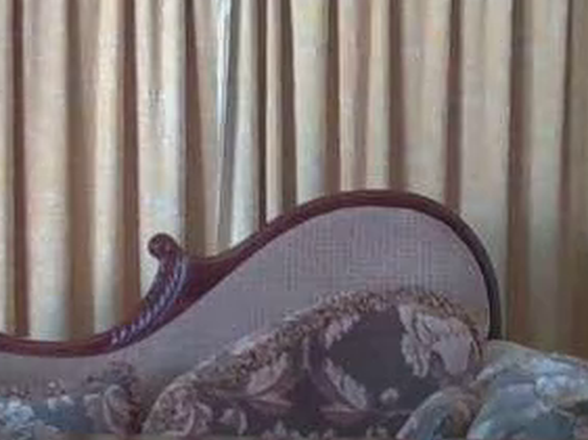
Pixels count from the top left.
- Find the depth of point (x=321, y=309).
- Around 1.75 meters.
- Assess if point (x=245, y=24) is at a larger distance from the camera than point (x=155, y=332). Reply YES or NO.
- YES.
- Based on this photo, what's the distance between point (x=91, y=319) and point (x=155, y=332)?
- Around 0.60 meters.
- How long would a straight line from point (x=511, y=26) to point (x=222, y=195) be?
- Around 1.02 meters.
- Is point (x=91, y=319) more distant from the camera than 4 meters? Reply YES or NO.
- NO.
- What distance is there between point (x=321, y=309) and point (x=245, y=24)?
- Around 1.11 meters.
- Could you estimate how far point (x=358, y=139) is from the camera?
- Around 2.58 meters.
